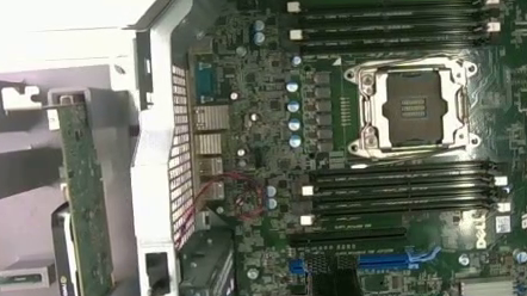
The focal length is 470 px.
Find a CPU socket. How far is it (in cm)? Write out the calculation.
Position in the image: (414, 102)
Endpoints: (358, 111), (467, 103)
Apparent size = √((467 − 358)² + (111 − 103)²) = 109 px
True size ≈ 8.3 cm
Distance = focal length × true size / apparent size = 470 × 8.3 / 109 = 35.8 cm
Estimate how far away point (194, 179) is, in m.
0.33
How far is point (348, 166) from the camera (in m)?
0.36
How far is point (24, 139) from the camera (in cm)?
36.4
